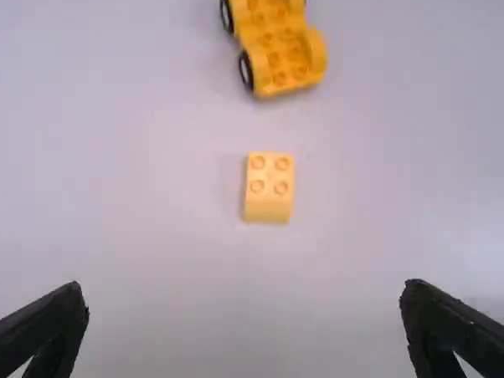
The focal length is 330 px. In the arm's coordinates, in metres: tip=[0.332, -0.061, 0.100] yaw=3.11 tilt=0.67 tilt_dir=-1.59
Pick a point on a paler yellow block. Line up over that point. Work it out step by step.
Paler yellow block: pixel (268, 202)
Spot straight below the gripper: (246, 271)
Offset right in the image ≈ 0.015 m
Offset up in the image ≈ 0.045 m
Image right, in the arm's axes = (cos(yaw), sin(yaw)) = (cos(3.11), sin(3.11)) = (-1.000, 0.032)
Image up, in the arm's axes = (-sin(yaw), cos(yaw)) = (-0.032, -1.000)
Move = offset right × image right + offset up × image up = 0.015 × (-1.000, 0.032) + 0.045 × (-0.032, -1.000) = (-0.016, -0.045) m
Target = tip + move = (0.332, -0.061) + (-0.016, -0.045) = (0.316, -0.106) m
Distance to move = √((-0.016)² + (-0.045)²) = 0.048 m
Lined up already (within 0.02 m)? 0.048 ≥ 0.02, so no
